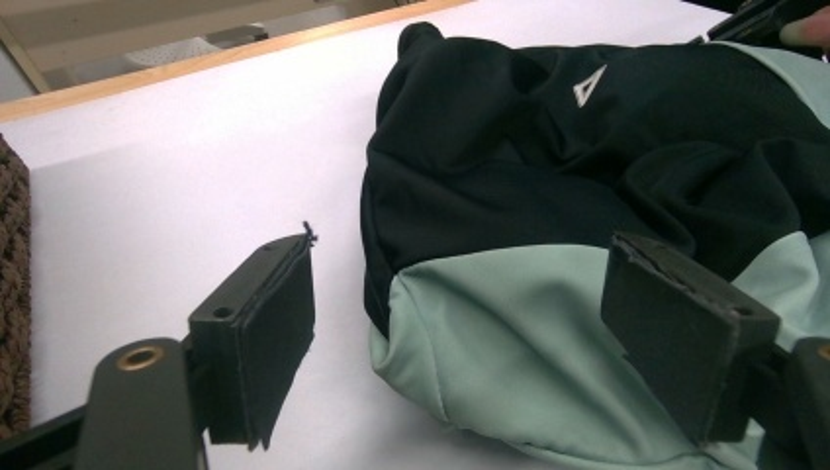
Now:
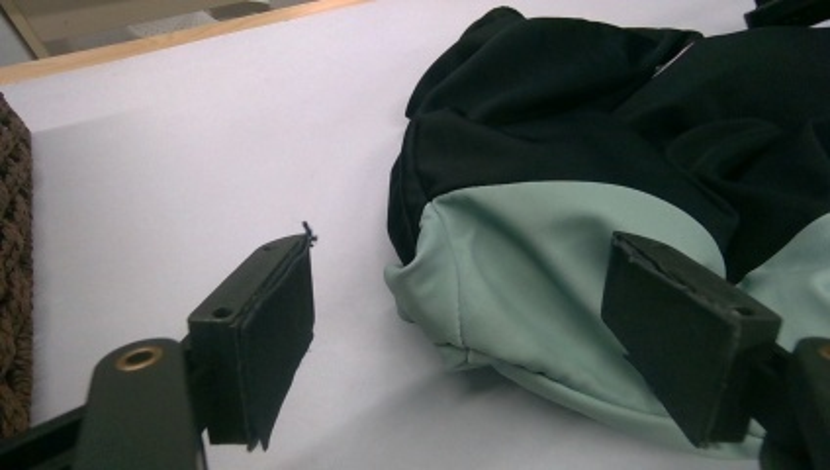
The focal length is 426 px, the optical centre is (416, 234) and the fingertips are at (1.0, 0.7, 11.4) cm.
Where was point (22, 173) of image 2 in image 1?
[21, 211]
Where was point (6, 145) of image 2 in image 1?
[5, 185]
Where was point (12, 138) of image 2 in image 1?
[11, 177]
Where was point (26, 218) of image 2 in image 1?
[24, 256]
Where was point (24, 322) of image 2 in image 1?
[22, 360]
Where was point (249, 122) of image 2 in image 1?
[240, 153]
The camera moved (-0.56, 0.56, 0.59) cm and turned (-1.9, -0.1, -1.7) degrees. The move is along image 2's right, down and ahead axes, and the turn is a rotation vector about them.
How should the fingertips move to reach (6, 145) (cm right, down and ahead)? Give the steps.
In image 1: (5, 185)
Lens distortion: small
With the camera's turn undone = (5, 185) rotated by (1.9, 0.1, 1.7) degrees = (6, 158)
Disparity in y = 158 − 145 = 13 px
Pixels from centre = 158 − 234 = -76 px
Depth = (focal length × move down − pixels from centre × move ahead) ÷ disparity = (426 × 0.56 − (-76) × 0.59) ÷ 13 = (238.56 − (-44.84)) ÷ 13 = 283.4 ÷ 13 = 21.8 cm
Right of the camera = (x − centre x) × depth ÷ focal length = (6 − 416) × 21.8 ÷ 426 = -21.0 cm
Down from the camera = (y − centre y) × depth ÷ focal length = (145 − 234) × 21.8 ÷ 426 = -4.6 cm
Offset = (right, down, depth) − fingertips = (-21.0, -4.6, 21.8) − (1.0, 0.7, 11.4) = (-22.0, -5.3, 10.4) cm
Between the fingers? no
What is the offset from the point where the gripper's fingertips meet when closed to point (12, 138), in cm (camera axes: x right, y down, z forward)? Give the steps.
In image 1: (11, 177)
Lens distortion: small
With the camera's turn undone = (11, 177) rotated by (1.9, 0.1, 1.7) degrees = (12, 151)
Disparity in y = 151 − 138 = 13 px
Pixels from centre = 151 − 234 = -83 px
Depth = (focal length × move down − pixels from centre × move ahead) ÷ disparity = (426 × 0.56 − (-83) × 0.59) ÷ 13 = (238.56 − (-48.97)) ÷ 13 = 287.53 ÷ 13 = 22.1 cm
Right of the camera ≈ -21.1 cm
Down from the camera ≈ -5.1 cm
Offset = (right, down, depth) − fingertips = (-21.1, -5.1, 22.1) − (1.0, 0.7, 11.4) = (-22.1, -5.8, 10.7) cm
Between the fingers? no
